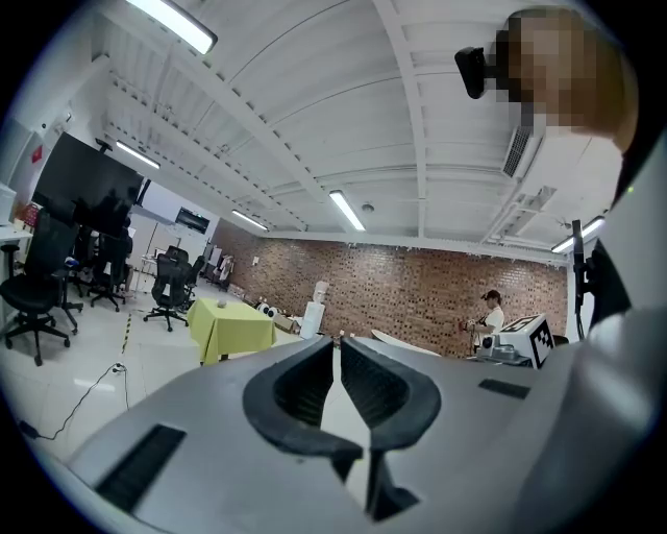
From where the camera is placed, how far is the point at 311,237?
442.9 cm

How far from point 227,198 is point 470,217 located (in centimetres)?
582.6

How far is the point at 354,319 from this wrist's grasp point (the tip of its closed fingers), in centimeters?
333.4

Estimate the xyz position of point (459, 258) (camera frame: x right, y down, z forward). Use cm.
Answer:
(244.7, -5.6, 259.4)

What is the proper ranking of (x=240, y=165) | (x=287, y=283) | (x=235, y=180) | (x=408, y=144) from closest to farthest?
(x=408, y=144), (x=240, y=165), (x=235, y=180), (x=287, y=283)

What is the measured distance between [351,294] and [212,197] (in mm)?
4664

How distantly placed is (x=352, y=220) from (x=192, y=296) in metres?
4.405

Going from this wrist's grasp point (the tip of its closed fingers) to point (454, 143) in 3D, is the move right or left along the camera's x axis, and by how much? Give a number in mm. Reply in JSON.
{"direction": "right", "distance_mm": 1258}

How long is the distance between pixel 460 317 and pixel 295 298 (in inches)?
146.78

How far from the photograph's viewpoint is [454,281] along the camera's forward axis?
2.524 metres

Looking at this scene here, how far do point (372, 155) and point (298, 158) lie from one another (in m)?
1.088

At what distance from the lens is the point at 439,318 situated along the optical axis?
2470 millimetres

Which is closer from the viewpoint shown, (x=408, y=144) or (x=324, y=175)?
(x=408, y=144)

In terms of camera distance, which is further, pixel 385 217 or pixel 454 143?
pixel 385 217

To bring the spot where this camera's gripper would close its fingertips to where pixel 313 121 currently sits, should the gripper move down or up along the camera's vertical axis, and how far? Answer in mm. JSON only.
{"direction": "up", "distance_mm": 1643}

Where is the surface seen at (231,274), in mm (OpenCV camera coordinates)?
(-4207, 573, 5835)

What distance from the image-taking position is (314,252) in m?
4.227

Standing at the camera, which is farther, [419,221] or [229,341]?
[419,221]

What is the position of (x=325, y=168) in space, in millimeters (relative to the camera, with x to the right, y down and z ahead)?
(-121, -1414, 2195)

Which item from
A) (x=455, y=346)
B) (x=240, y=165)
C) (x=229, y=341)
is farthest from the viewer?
(x=240, y=165)

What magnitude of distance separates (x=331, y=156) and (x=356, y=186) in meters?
0.670

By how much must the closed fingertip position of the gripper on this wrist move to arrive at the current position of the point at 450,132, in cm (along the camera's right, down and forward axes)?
(115.6, -132.8, 96.8)

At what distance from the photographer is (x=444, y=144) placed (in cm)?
123.1

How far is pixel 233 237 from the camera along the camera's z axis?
6746 mm

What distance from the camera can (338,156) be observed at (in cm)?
191.6

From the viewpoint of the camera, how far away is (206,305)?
121.0cm

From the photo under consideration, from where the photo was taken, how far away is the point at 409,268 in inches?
118.24
